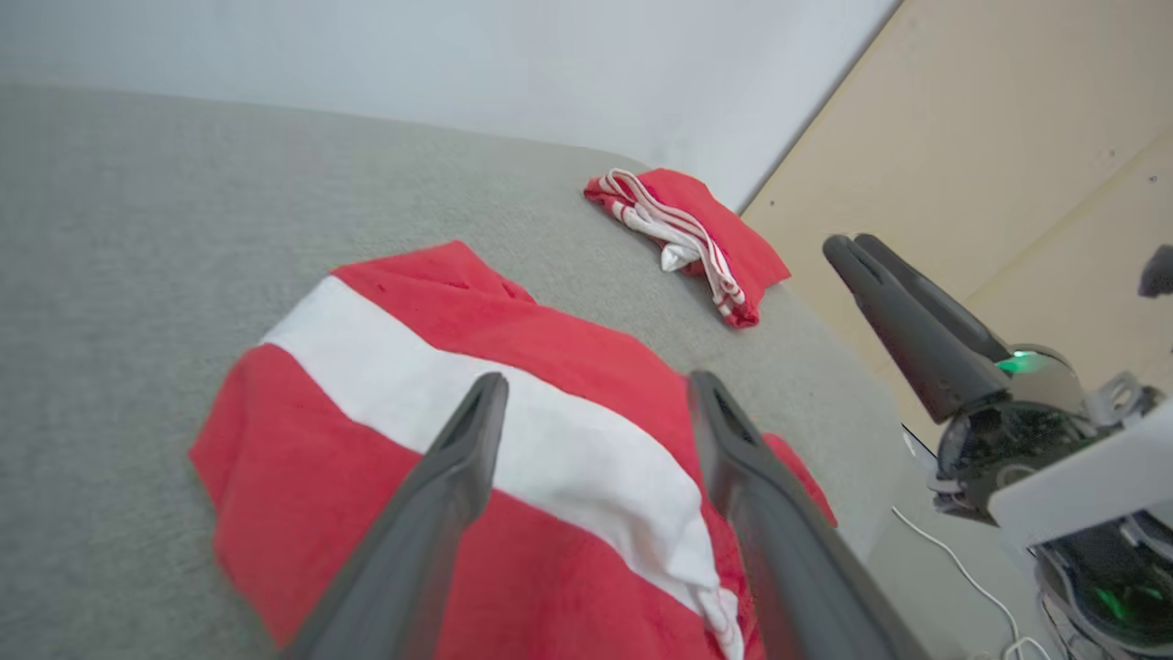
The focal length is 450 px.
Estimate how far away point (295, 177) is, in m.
0.256
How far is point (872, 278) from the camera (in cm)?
16.4
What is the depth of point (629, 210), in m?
0.382
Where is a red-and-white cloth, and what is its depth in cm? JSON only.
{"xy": [662, 203], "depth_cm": 39.9}
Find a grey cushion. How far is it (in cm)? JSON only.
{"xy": [189, 204], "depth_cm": 20.8}
